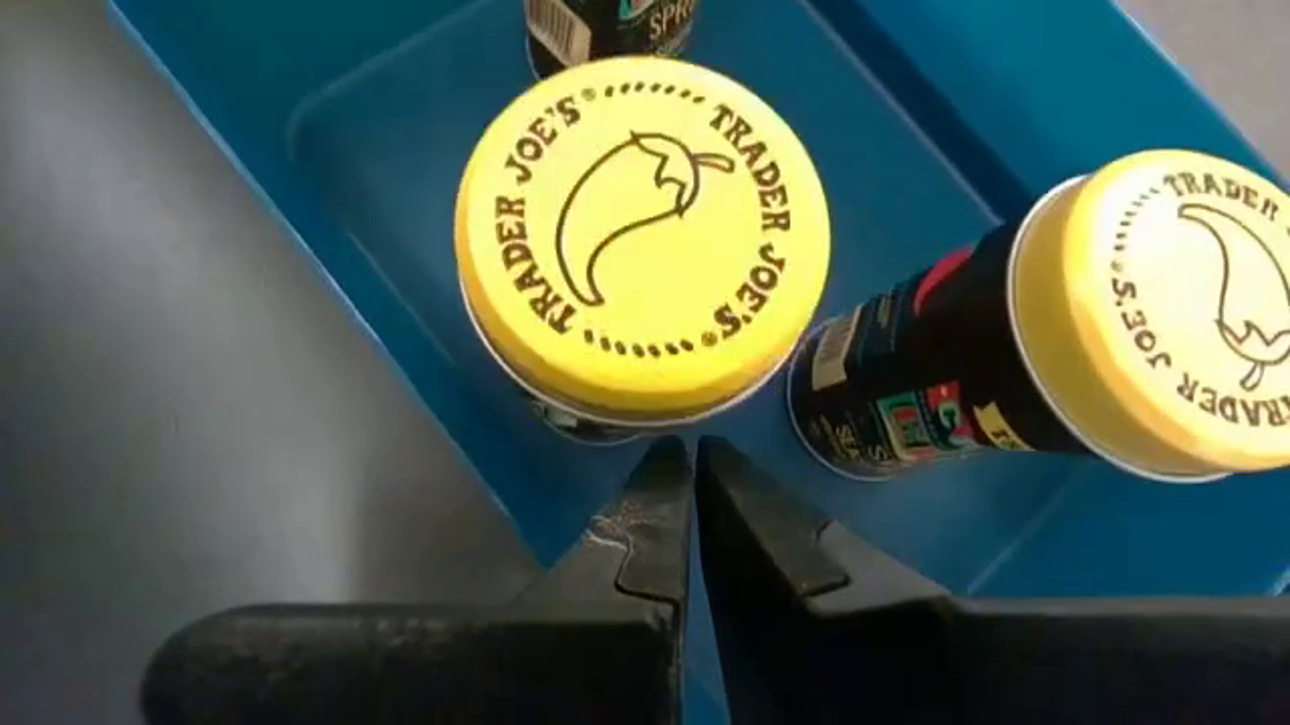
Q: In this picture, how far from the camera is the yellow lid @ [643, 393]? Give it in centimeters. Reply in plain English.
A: Along the camera's viewing axis, the yellow lid @ [643, 393] is 7.9 cm out.
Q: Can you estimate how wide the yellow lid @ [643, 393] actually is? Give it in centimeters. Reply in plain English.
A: The yellow lid @ [643, 393] is roughly 4.8 cm across.
